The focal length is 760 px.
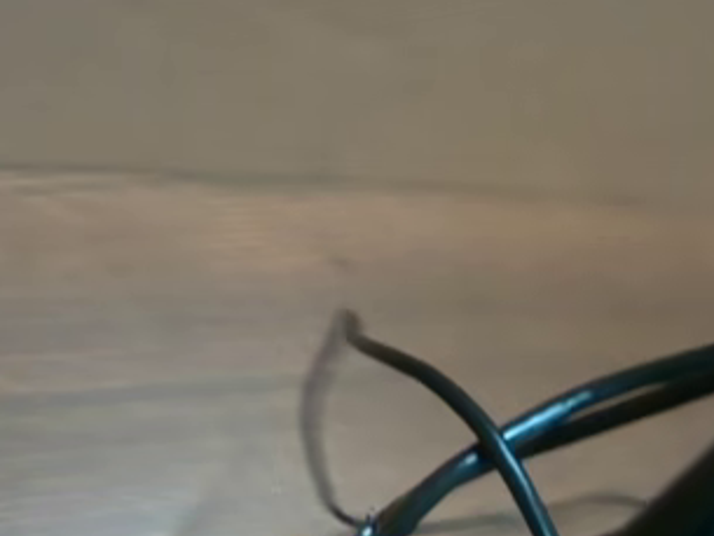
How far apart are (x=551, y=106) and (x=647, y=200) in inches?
7.02

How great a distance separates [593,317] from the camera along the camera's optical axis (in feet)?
1.866

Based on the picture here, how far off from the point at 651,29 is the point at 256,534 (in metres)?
0.428

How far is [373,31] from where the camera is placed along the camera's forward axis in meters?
0.477

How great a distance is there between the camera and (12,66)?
426mm

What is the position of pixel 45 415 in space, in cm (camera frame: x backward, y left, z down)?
(-37.7, 15.7, 7.4)

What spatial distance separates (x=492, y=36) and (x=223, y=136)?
0.187 m

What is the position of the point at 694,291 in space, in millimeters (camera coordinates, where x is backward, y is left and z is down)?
(-632, -279, 20)

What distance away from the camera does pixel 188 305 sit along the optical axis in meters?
0.452

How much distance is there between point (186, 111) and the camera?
0.480 meters

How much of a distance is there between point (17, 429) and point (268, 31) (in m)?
0.262

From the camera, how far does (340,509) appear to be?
1.301ft

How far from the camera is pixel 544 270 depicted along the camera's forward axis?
58.4 centimetres

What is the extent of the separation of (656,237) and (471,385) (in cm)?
27.8

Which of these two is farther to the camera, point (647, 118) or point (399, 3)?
point (647, 118)

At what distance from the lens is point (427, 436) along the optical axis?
44.7cm

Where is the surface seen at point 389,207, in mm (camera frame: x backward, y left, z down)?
(-571, -24, -44)

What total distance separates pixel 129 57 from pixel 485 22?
22.1 centimetres

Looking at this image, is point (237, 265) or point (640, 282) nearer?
point (237, 265)

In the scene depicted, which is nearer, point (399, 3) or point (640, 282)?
point (399, 3)

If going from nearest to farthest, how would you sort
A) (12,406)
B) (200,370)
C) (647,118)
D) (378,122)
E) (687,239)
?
(12,406), (200,370), (378,122), (647,118), (687,239)

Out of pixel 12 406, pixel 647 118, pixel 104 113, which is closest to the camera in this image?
pixel 12 406

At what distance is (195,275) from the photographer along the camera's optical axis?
1.534 ft
